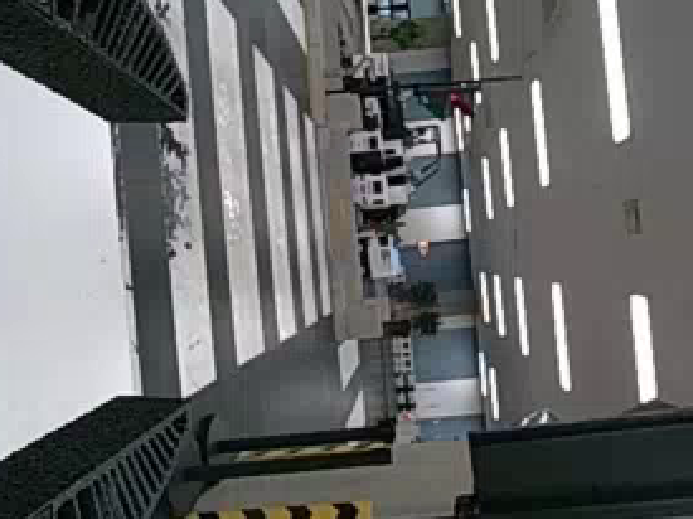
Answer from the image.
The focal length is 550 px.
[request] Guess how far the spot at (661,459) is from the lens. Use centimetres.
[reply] 140.7 centimetres.
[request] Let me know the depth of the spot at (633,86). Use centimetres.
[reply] 365.9 centimetres.
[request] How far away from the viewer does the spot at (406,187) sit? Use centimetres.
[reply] 1004.4 centimetres.
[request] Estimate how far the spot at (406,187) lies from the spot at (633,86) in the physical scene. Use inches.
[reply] 253.8 inches.
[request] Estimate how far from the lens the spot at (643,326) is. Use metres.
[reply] 3.797 metres.
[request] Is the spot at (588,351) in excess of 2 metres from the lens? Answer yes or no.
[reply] Yes.
